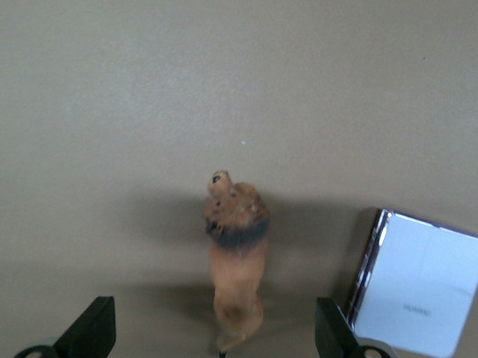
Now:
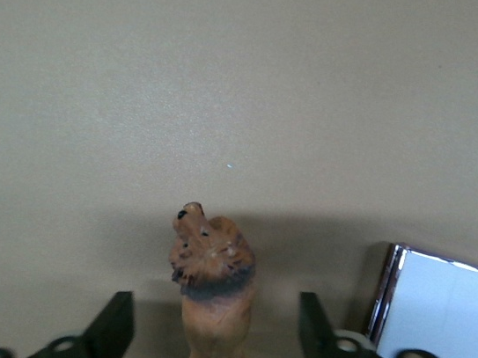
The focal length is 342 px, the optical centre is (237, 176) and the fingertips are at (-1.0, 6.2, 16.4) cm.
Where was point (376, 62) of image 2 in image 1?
[370, 53]
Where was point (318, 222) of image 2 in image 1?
[318, 191]
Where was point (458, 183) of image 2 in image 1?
[436, 158]
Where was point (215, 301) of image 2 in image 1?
[239, 248]
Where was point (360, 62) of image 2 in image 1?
[356, 54]
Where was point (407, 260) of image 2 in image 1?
[391, 223]
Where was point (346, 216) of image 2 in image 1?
[341, 186]
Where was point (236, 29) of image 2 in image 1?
[249, 23]
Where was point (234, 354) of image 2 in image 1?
[252, 292]
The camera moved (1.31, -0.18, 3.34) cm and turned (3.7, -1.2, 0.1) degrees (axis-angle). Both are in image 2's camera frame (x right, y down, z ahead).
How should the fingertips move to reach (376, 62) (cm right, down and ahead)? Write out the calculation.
Match in image 1: (370, 53)
Lens distortion: small
Corrected for the turn = (370, 53) rotated by (-3.7, 1.2, -0.1) degrees = (375, 76)
Shift in y = 76 - 62 = 14 px
Pixels from centre = 76 - 176 = -100 px
Depth = (focal length · move down - pixels from centre · move ahead) / shift = (342 · (-0.18) - (-100) · 3.34) / 14 = (-61.56 - (-334)) / 14 = 272.44 / 14 = 19.5 cm
Right of the camera = (x - centre x) · depth / focal length = (376 - 237) · 19.5 / 342 = 7.9 cm
Down from the camera = (y - centre y) · depth / focal length = (62 - 176) · 19.5 / 342 = -6.5 cm
Offset = (right, down, depth) - fingertips = (7.9, -6.5, 19.5) - (-1.0, 6.2, 16.4) = (8.9, -12.7, 3.1) cm
Would the fingertips close on that exact spot? no
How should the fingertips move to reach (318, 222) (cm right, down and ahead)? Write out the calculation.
Match in image 1: (318, 191)
Lens distortion: small
Corrected for the turn = (318, 191) rotated by (-3.7, 1.2, -0.1) degrees = (326, 213)
Shift in y = 213 - 222 = -9 px, too small to triangulate
Depth by eye ≈ 19.1 cm
Right of the camera = (x - centre x) · depth / focal length = (318 - 237) · 19.1 / 342 = 4.5 cm
Down from the camera = (y - centre y) · depth / focal length = (222 - 176) · 19.1 / 342 = 2.6 cm
Offset = (right, down, depth) - fingertips = (4.5, 2.6, 19.1) - (-1.0, 6.2, 16.4) = (5.5, -3.6, 2.7) cm
Would the fingertips close on that exact spot? no
